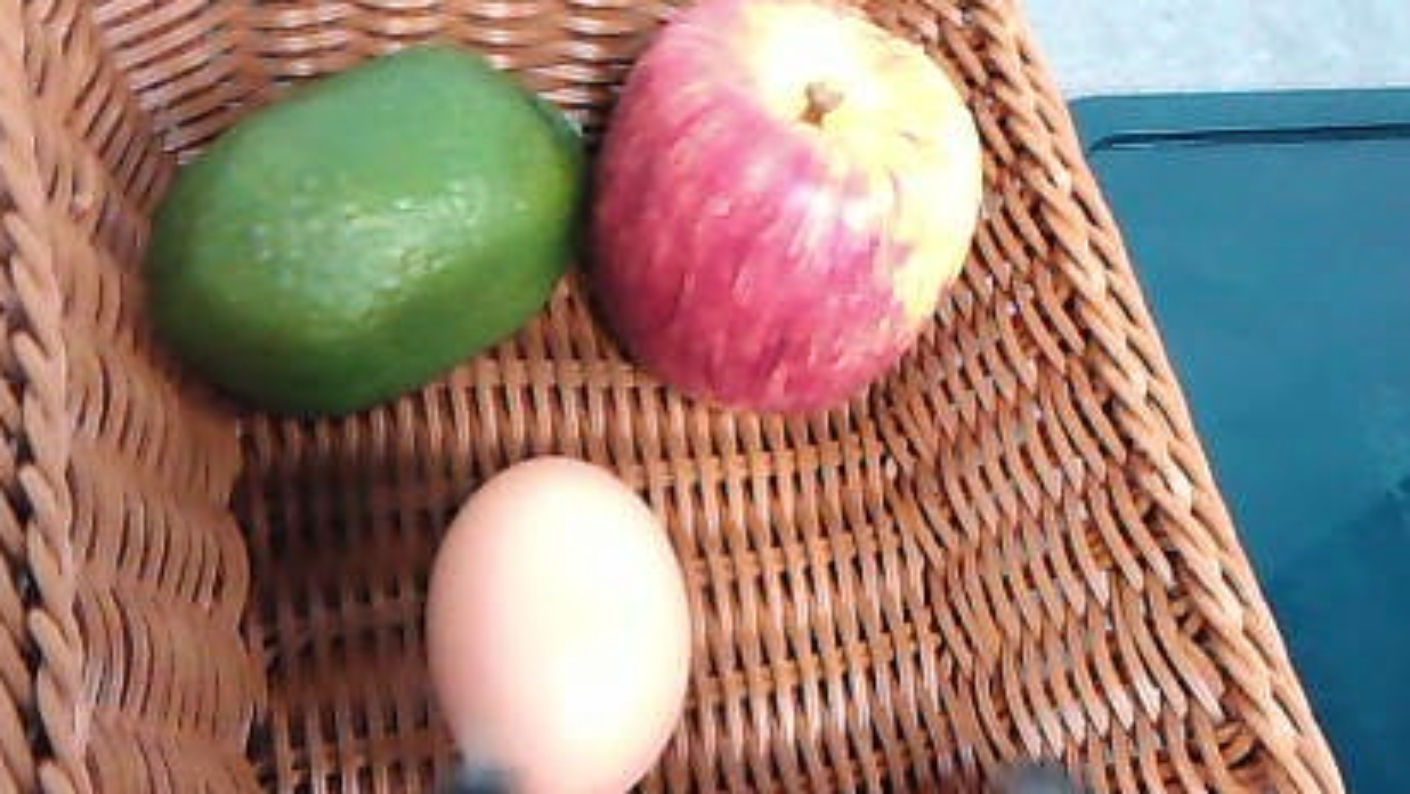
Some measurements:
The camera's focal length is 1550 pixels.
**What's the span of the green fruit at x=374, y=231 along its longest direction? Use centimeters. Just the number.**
7.9

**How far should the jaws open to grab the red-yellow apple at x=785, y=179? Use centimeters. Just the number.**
6.6

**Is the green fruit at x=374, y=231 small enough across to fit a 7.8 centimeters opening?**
Yes

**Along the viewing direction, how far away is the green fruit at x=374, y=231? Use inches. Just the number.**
9.9

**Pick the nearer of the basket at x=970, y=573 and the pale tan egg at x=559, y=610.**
pale tan egg

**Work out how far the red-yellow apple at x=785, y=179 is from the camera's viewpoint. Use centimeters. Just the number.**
26.0

